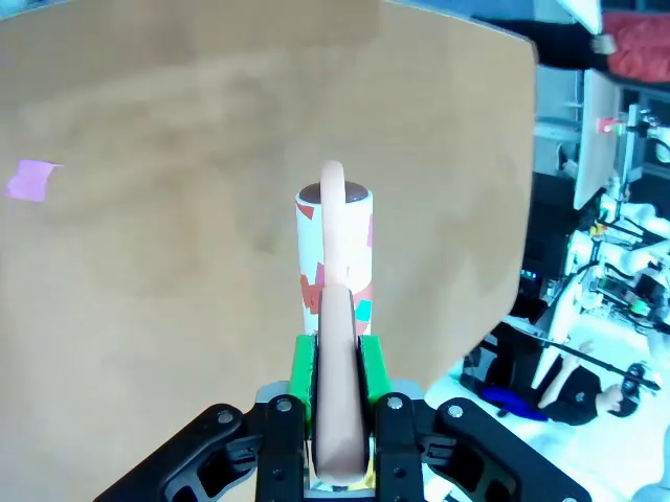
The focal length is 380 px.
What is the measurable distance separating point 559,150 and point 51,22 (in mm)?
3800

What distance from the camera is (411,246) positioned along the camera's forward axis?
0.47 meters

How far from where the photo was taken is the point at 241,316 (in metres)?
0.32

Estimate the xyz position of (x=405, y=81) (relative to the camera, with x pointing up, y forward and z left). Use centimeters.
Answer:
(19.0, 37.5, -7.7)

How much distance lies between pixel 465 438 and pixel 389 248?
35.6 cm

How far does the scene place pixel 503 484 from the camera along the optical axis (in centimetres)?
7.3

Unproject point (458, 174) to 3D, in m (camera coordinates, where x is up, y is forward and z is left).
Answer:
(0.114, 0.494, -0.169)

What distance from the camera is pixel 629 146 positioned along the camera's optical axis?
2990mm

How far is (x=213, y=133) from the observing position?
0.846ft

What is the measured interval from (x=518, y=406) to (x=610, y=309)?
262.9cm

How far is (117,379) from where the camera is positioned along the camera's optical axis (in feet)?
0.84

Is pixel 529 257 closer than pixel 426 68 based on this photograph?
No

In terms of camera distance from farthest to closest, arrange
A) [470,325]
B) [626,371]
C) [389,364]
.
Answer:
[626,371]
[470,325]
[389,364]

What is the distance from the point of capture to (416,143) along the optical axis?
414 millimetres

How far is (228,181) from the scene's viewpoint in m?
0.28

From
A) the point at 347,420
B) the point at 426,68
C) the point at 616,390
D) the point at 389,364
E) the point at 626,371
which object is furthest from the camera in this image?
the point at 616,390

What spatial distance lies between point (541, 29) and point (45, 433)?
2.12m

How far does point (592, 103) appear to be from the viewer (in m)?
1.22

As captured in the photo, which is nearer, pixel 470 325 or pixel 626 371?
pixel 470 325

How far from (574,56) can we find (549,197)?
2.368 feet

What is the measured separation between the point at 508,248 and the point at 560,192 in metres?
1.37

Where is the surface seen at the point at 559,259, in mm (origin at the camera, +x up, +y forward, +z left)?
(-14, 1485, -1000)
